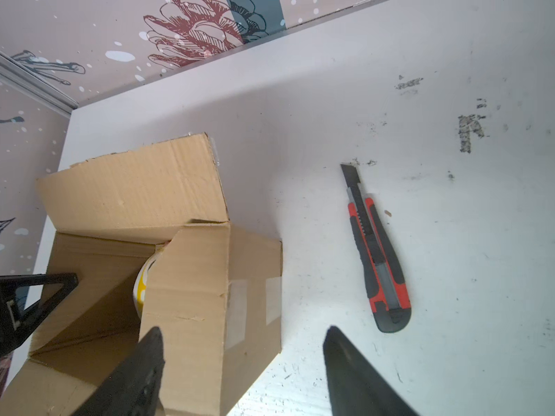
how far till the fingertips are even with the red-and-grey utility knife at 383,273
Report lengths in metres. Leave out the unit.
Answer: 0.139
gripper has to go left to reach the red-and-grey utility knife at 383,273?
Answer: No.
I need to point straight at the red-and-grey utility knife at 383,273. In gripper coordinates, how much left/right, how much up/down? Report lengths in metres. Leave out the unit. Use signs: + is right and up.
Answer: (0.158, -0.096)
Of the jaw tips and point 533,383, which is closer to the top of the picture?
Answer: The jaw tips.
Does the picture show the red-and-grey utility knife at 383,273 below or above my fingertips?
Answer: Above.
